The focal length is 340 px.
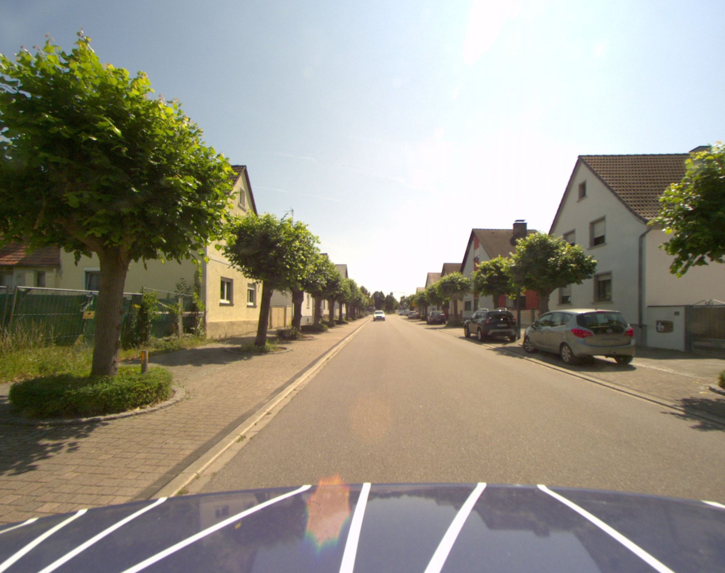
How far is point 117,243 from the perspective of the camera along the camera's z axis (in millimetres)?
4461

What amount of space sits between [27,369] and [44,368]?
0.35 m

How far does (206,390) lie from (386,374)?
426cm

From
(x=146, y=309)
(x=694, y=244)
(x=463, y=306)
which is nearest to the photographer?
(x=694, y=244)

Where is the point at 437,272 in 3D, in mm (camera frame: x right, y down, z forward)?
(16081, -2829, 73191)

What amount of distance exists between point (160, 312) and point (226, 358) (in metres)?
3.25

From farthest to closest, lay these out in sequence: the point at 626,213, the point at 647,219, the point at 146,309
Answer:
the point at 626,213
the point at 647,219
the point at 146,309

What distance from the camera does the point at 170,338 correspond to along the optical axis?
12.4 metres

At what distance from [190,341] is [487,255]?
28.3 meters

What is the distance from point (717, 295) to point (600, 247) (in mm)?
4565

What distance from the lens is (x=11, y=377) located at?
6800 millimetres

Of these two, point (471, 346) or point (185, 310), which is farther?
point (471, 346)

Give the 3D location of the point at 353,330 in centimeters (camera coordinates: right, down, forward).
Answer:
(-68, 359, 2685)

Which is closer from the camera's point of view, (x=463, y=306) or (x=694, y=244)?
(x=694, y=244)

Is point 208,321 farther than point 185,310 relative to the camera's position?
Yes

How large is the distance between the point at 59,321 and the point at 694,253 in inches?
553

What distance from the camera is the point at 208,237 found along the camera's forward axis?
16.4 feet

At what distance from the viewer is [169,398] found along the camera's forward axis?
5.74 meters

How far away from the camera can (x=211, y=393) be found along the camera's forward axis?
22.0 ft

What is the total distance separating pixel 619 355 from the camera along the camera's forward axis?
28.9 feet

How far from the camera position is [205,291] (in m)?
15.1

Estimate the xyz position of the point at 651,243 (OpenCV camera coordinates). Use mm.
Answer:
(11337, -1647, 13307)

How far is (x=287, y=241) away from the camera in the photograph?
12.2 meters
